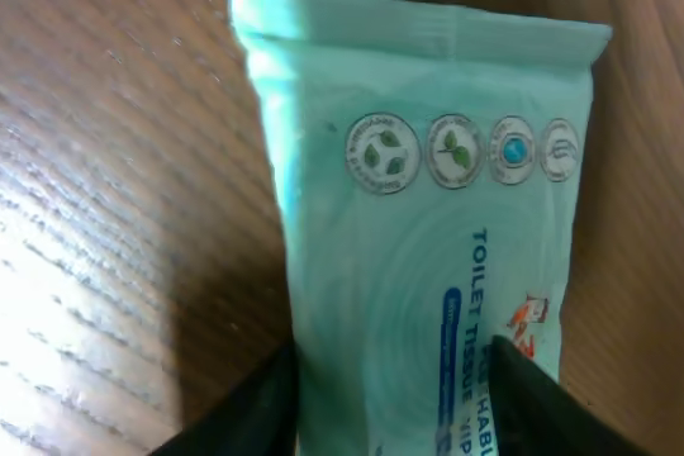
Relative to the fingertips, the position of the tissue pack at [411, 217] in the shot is higher.
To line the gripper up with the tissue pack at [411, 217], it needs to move 0.2 inches to the right.
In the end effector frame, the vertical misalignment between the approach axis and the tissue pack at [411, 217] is 1.6 inches up.
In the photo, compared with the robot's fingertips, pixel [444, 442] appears lower.
